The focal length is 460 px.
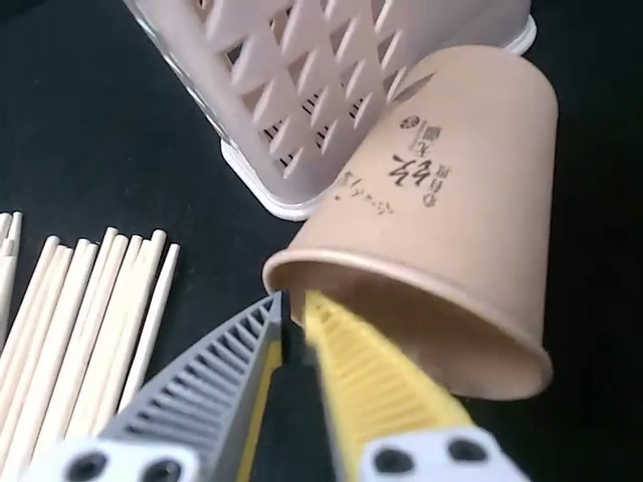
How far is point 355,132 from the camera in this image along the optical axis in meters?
0.17

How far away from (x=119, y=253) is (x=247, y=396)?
0.13 m

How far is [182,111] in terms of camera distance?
9.59 inches

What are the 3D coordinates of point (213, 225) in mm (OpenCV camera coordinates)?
(-43, -4, 202)

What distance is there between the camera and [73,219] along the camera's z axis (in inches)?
8.92

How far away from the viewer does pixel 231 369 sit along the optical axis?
0.10 metres

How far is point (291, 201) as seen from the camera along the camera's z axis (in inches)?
7.39

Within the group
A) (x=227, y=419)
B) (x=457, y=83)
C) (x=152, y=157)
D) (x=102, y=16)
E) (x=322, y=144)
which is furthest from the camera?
(x=102, y=16)

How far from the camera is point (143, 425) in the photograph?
0.08 meters

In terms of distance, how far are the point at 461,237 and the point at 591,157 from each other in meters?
0.11

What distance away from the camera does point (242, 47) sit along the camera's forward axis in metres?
0.13

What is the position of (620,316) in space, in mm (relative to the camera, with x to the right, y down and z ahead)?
(97, 26, 143)

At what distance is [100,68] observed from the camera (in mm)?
282

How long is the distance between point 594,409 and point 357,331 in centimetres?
8.2

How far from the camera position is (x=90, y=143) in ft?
0.82

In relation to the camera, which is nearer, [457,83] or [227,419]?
[227,419]

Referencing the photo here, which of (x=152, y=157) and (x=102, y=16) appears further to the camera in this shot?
(x=102, y=16)

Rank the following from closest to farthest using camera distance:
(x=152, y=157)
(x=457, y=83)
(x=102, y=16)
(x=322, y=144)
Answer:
(x=457, y=83) < (x=322, y=144) < (x=152, y=157) < (x=102, y=16)

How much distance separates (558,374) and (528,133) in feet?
0.24

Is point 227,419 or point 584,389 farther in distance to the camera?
point 584,389

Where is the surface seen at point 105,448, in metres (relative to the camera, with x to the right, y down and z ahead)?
(-0.032, 0.033, 0.072)

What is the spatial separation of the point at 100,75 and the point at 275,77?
191mm

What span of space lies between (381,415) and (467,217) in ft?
0.14
